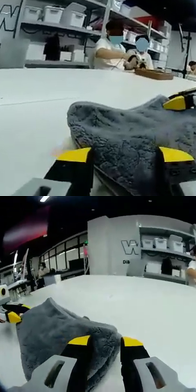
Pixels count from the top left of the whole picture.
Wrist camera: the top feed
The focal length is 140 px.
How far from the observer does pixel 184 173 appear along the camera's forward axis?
0.212ft

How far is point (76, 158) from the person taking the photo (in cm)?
9.5

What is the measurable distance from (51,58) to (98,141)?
8.019 ft

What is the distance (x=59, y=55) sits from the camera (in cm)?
239.5

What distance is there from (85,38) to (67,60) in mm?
845

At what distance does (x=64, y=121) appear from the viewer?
0.910 ft

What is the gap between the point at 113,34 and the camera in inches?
63.28

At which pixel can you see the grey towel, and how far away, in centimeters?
(141,135), 14.9 centimeters

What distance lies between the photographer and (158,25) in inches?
165.51

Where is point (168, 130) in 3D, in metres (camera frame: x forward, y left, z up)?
(0.158, -0.086, -0.042)

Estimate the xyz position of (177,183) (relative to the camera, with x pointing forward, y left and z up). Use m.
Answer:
(0.058, -0.040, -0.048)

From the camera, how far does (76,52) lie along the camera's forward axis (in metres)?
2.54

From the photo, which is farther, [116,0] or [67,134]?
[116,0]

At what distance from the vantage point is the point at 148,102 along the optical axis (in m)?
0.29

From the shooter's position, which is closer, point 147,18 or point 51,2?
point 51,2

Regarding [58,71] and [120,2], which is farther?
[120,2]

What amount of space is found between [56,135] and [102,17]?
10.682ft
